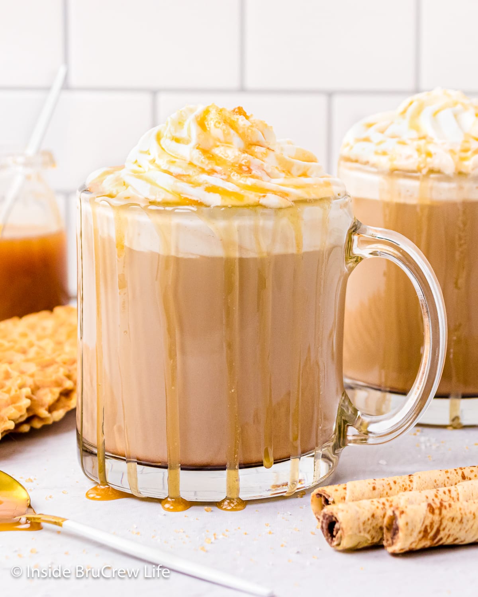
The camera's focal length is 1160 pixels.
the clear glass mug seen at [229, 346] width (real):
114 millimeters
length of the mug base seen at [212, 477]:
77 millimeters
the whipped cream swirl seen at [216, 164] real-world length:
77 millimeters
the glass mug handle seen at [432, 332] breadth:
38 millimeters
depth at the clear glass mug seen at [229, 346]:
353 millimeters
